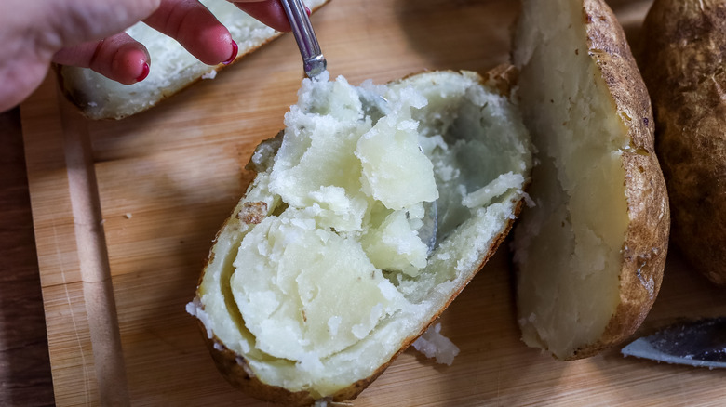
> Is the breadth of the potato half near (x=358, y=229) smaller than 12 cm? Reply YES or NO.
YES
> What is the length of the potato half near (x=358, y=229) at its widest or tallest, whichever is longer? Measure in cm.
11.9 cm end to end.
